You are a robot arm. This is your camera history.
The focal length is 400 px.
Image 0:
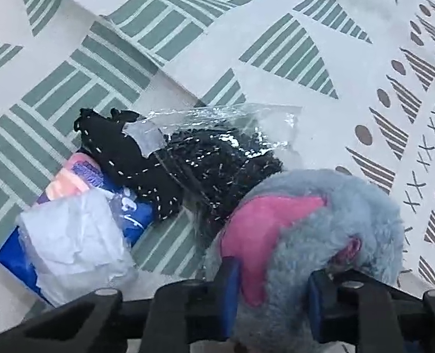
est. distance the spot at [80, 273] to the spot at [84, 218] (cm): 2
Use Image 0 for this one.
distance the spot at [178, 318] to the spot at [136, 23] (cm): 20
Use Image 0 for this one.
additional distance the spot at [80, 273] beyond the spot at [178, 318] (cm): 5
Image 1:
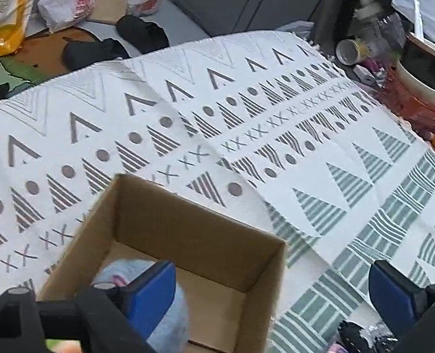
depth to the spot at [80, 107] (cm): 46
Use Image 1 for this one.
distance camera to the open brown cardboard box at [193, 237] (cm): 34
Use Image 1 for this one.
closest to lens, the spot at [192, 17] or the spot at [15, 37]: spot at [15, 37]
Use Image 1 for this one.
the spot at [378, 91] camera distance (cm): 78
